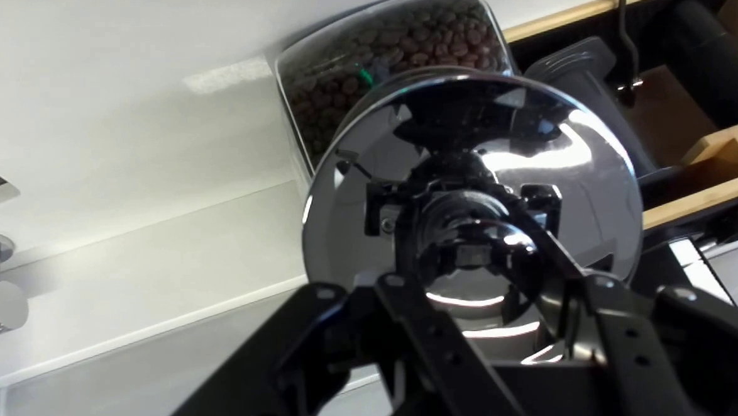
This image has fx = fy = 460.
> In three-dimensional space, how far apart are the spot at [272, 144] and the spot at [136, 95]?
around 11.2 cm
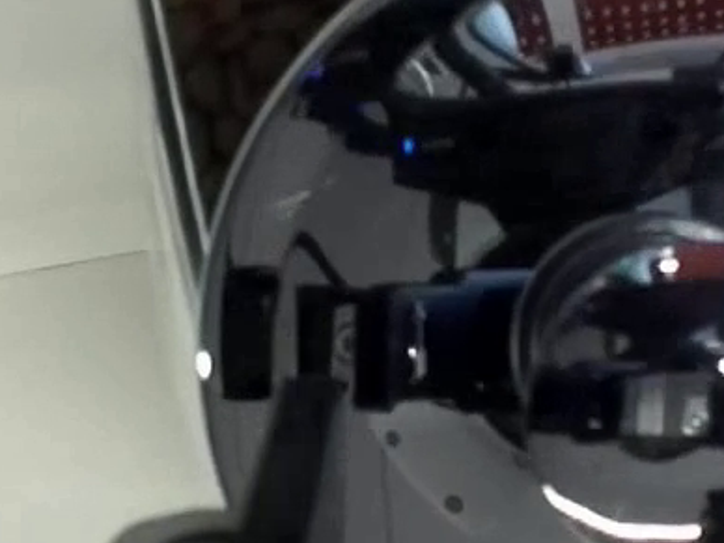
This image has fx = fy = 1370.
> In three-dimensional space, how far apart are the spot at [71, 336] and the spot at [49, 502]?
around 5.0 cm
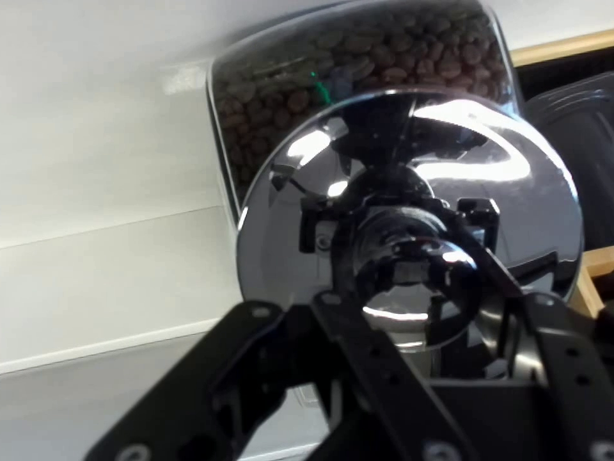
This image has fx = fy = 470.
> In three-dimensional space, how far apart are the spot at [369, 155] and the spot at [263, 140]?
around 5.0 cm
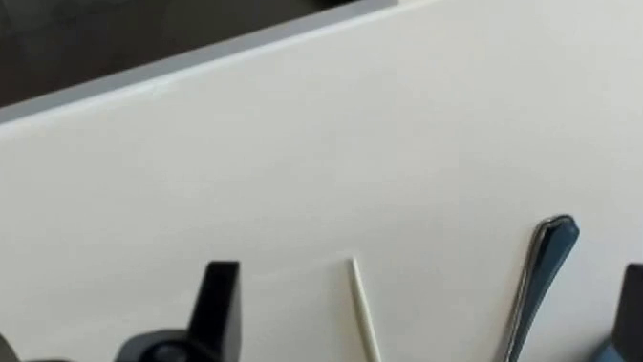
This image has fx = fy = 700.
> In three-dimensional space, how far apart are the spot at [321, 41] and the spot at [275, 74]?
around 2.4 cm
